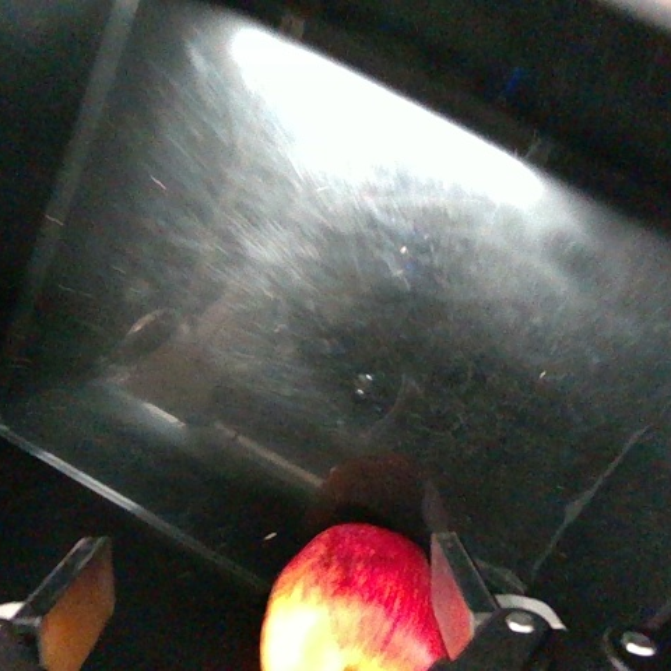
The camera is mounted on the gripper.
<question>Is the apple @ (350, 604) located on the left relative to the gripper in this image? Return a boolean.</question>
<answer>False</answer>
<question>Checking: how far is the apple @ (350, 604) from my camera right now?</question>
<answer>18.6 cm.</answer>
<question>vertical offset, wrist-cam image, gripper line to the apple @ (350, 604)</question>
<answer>Down: 3.0 cm.</answer>
